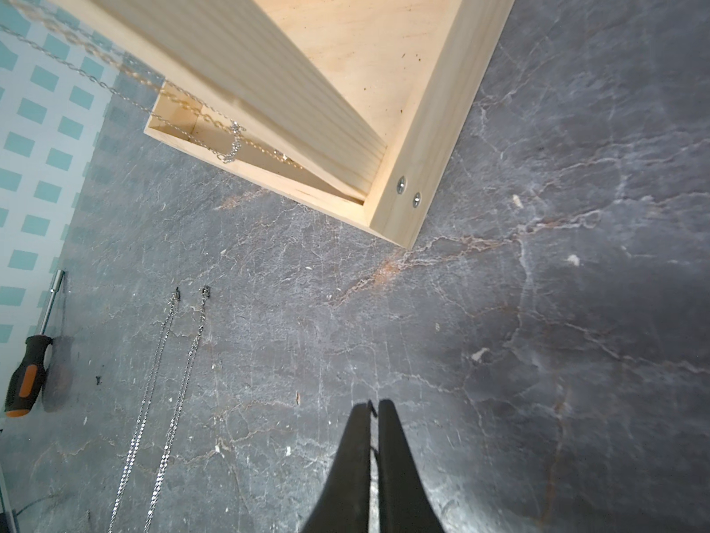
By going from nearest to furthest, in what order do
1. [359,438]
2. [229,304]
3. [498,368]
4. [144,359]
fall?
1. [359,438]
2. [498,368]
3. [229,304]
4. [144,359]

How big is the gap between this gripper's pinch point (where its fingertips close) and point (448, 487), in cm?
4.7

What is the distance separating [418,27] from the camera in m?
0.166

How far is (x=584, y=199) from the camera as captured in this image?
0.345 ft

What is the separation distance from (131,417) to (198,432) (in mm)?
109

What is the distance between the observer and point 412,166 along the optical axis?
4.80 inches

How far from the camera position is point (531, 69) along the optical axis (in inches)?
4.96

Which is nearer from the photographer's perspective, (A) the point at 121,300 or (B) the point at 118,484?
(B) the point at 118,484

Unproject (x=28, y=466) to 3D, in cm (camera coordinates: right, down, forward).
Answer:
(-41.1, 23.5, 41.0)

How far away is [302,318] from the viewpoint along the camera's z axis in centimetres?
17.9

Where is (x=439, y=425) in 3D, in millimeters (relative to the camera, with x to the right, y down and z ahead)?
(35, 60, 121)

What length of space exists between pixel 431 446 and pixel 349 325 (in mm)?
63

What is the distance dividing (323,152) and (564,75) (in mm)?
107

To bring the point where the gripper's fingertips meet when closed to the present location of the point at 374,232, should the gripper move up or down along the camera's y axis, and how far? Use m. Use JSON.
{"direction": "up", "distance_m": 0.061}

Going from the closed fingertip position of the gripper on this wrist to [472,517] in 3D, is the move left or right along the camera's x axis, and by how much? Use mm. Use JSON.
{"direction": "right", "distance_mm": 37}

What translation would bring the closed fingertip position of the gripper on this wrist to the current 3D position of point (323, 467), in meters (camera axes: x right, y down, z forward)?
(-0.022, 0.044, 0.054)

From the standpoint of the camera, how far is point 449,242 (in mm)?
134

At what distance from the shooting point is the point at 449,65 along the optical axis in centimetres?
11.7

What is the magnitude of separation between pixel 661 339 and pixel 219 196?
0.949ft

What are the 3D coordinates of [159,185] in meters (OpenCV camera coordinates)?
(-0.222, -0.087, 0.354)

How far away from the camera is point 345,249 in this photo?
16.9 centimetres

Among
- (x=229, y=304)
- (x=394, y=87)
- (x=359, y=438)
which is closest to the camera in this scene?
(x=359, y=438)

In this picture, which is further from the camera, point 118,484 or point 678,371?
point 118,484

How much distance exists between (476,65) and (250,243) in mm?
177

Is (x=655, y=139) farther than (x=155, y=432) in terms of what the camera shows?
No

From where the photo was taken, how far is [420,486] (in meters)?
0.064

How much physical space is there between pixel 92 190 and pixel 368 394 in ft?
2.005
